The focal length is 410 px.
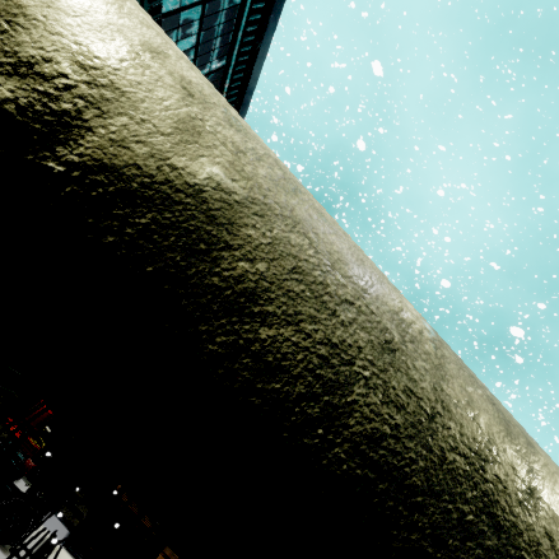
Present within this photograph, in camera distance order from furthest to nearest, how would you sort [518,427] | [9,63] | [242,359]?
[518,427] → [9,63] → [242,359]

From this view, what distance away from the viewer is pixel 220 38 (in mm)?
5820

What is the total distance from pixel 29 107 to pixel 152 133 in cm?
26

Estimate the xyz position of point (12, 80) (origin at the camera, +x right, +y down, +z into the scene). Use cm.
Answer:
(-59, -43, 93)

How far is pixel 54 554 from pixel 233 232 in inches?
486

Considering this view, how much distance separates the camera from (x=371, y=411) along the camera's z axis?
0.90 metres

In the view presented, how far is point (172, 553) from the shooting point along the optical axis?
444 inches

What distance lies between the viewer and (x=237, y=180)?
40.5 inches

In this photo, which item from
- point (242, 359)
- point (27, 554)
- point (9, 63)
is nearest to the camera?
point (242, 359)

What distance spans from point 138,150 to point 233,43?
19.5ft

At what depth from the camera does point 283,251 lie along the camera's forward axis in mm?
990

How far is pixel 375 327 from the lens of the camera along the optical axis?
1006 millimetres

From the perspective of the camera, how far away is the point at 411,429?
916mm

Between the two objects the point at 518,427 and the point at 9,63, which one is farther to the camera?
the point at 518,427

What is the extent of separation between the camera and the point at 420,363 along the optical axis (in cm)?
102

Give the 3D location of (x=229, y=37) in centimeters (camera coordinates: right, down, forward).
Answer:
(-68, -336, 594)

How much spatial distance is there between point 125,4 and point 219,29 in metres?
5.13

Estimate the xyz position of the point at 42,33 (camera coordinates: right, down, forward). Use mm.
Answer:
(-542, -560, 979)

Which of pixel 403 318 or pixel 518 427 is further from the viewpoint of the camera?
pixel 518 427

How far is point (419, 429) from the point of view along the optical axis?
92cm

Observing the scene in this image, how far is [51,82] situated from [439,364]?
1.17 metres

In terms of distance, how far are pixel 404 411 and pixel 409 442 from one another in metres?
0.07
